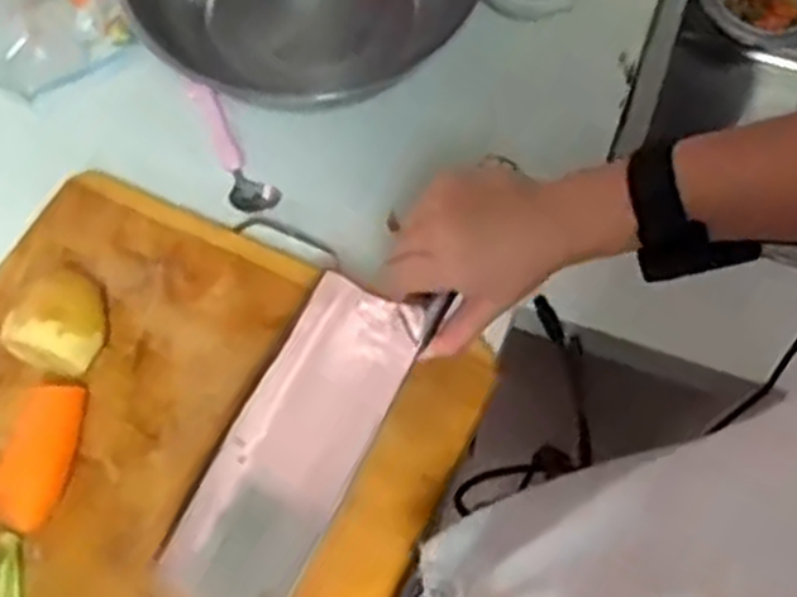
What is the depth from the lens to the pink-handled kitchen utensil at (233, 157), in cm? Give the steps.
Edge pixels: (186, 84), (267, 211)
Physical size parallel to the image plane ≈ 12.2 cm
Size in the image = √((267 - 186)² + (211 - 84)²) = 151 px
Focal length ≈ 960 px
Depth = focal length · physical size / size in the image = 960 · 12.2 / 151 = 77.6 cm
